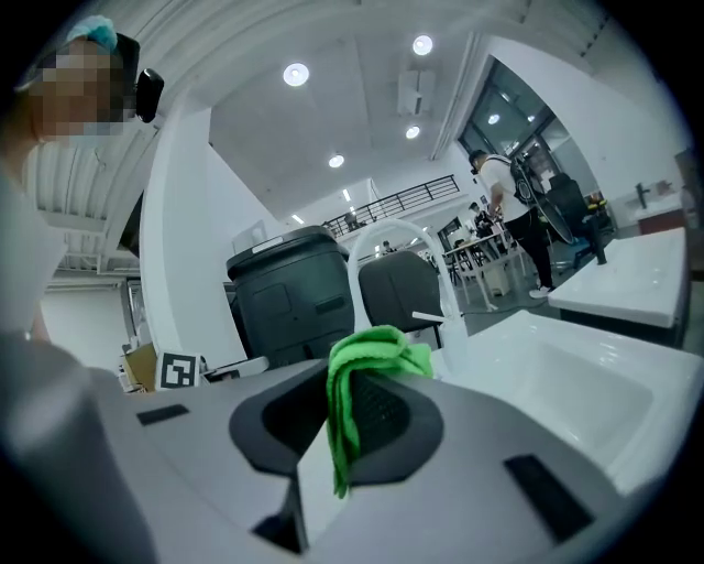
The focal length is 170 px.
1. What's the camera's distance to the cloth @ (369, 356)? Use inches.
approx. 3 in
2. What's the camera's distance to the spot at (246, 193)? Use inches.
approx. 95 in
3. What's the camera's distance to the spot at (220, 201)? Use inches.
approx. 69 in
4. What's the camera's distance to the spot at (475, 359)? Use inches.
approx. 12 in
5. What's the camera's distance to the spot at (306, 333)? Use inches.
approx. 24 in
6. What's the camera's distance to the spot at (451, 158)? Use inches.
approx. 164 in
